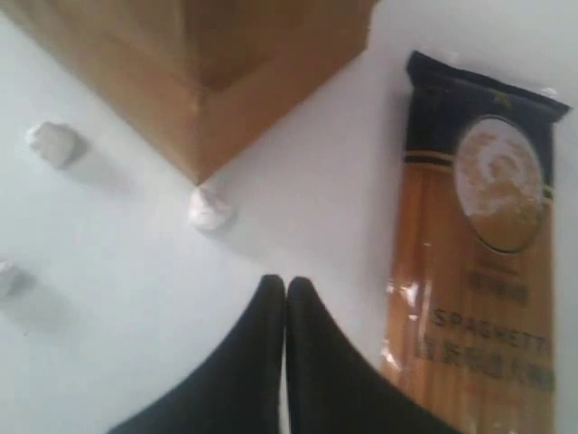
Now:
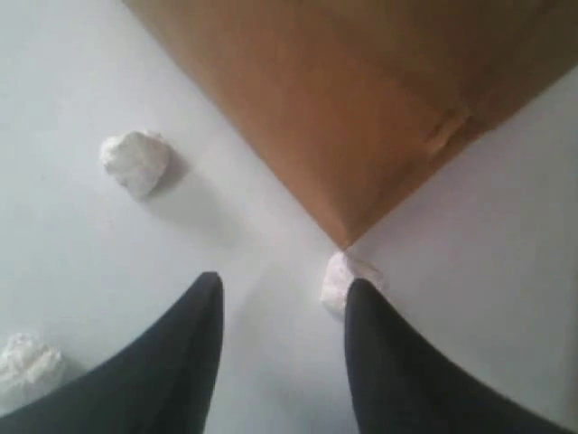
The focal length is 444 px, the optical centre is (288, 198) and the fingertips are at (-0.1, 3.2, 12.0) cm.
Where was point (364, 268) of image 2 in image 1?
[216, 198]
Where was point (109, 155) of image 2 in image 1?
[31, 138]
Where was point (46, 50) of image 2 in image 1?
out of view
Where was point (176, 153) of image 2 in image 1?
[80, 136]
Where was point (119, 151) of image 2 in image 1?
[37, 135]
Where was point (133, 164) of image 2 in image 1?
[49, 143]
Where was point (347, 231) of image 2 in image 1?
[193, 170]
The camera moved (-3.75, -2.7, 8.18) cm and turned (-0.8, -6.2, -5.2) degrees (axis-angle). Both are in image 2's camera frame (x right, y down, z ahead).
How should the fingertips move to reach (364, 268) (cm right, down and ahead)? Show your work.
Match in image 1: (216, 198)
Lens distortion: small
Without the rotation = (216, 198) rotated by (0.8, 6.2, 5.2) degrees = (265, 188)
Disparity in x = 265 - 364 = -99 px
Pixels from centre = 265 - 288 = -23 px
Depth = (focal length * move right - pixels from centre * move ahead) / disparity = (444 * (-3.75) - (-23) * 8.18) / (-99) = (-1665 - (-188.14)) / (-99) = -1476.86 / (-99) = 14.9 cm
Right of the camera = (x - centre x) * depth / focal length = (364 - 288) * 14.9 / 444 = 2.6 cm
Down from the camera = (y - centre y) * depth / focal length = (268 - 198) * 14.9 / 444 = 2.3 cm
From the fingertips = (right, down, depth) - fingertips = (2.6, 2.3, 14.9) - (-0.1, 3.2, 12.0) = (2.7, -0.9, 2.9) cm
Would the fingertips close on that exact spot? no
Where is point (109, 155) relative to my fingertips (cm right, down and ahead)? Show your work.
Match in image 1: (31, 138)
Lens distortion: small
Without the rotation = (31, 138) rotated by (0.8, 6.2, 5.2) degrees = (97, 115)
Disparity in y = 115 - 155 = -40 px
Pixels from centre = 115 - 198 = -83 px
Depth = (focal length * move down - pixels from centre * move ahead) / disparity = (444 * (-2.7) - (-83) * 8.18) / (-40) = (-1198.8 - (-678.94)) / (-40) = -519.86 / (-40) = 13.0 cm
Right of the camera = (x - centre x) * depth / focal length = (109 - 288) * 13.0 / 444 = -5.2 cm
Down from the camera = (y - centre y) * depth / focal length = (155 - 198) * 13.0 / 444 = -1.3 cm
From the fingertips = (right, down, depth) - fingertips = (-5.2, -1.3, 13.0) - (-0.1, 3.2, 12.0) = (-5.1, -4.5, 1.0) cm
Would the fingertips close on that exact spot? no
